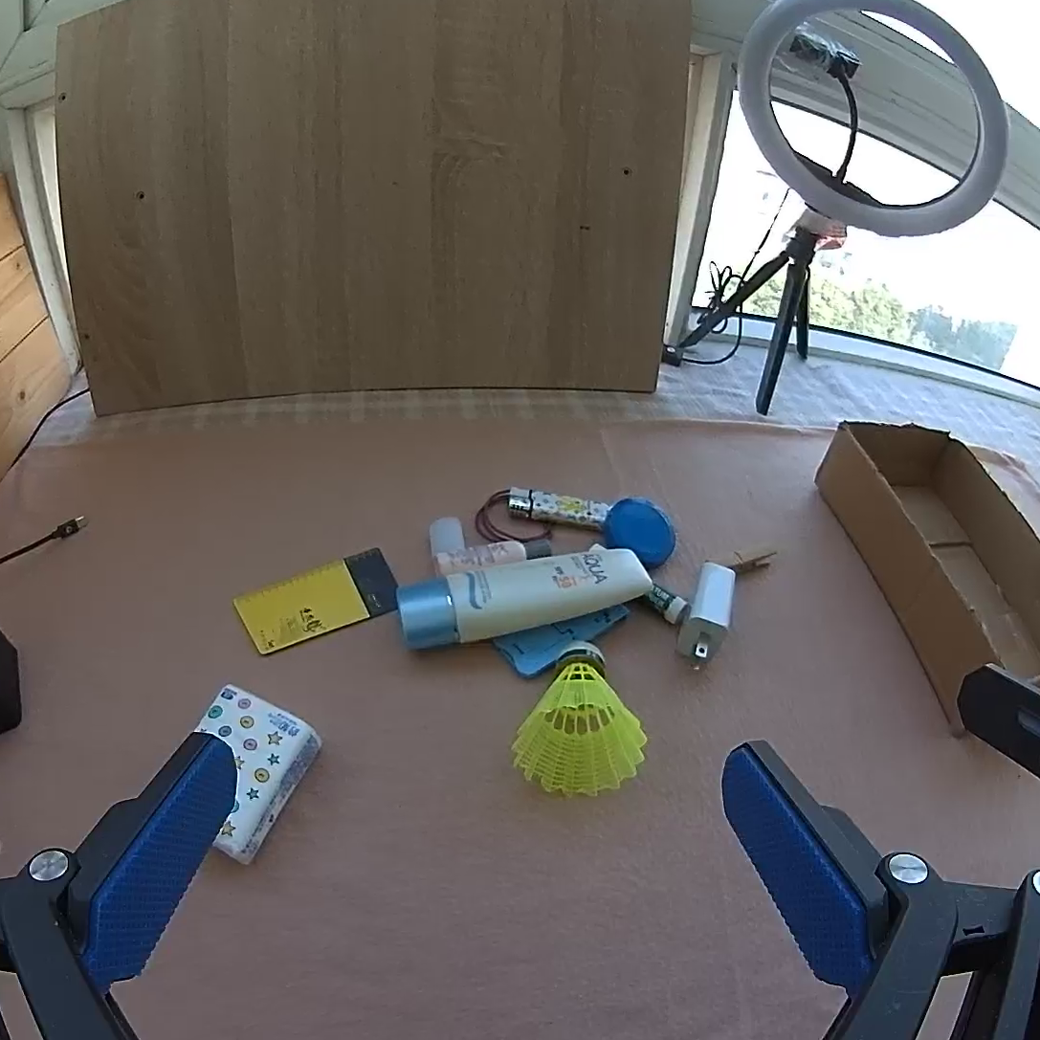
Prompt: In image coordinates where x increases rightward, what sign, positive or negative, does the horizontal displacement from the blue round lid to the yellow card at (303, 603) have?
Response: Negative

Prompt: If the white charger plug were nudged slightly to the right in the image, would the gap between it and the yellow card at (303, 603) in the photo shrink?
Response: No

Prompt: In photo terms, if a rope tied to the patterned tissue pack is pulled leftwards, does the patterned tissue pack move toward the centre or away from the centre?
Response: Away from the centre

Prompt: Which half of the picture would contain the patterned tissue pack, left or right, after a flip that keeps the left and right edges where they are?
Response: Left

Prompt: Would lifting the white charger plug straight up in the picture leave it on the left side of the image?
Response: No

